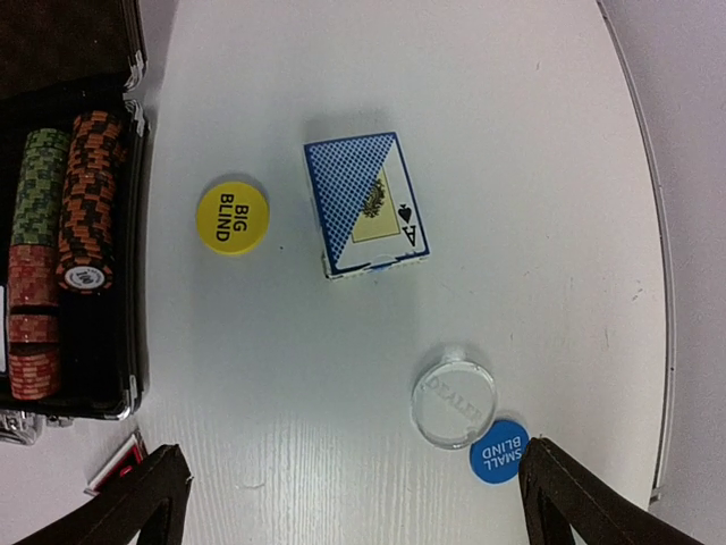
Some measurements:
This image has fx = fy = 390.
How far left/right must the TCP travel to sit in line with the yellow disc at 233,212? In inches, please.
3.1 in to the left
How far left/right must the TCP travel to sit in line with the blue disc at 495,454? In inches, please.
4.1 in to the right
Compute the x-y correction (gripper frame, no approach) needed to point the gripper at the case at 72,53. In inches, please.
7.6 in to the left and 5.5 in up
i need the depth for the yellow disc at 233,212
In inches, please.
approx. 9.8 in
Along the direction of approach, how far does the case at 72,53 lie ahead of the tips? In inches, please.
approx. 7.1 in
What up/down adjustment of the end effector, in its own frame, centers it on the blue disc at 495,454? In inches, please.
5.6 in down
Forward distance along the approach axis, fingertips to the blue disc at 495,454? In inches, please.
approx. 4.2 in
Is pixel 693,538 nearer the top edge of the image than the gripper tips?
no
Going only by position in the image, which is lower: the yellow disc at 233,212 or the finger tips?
the finger tips
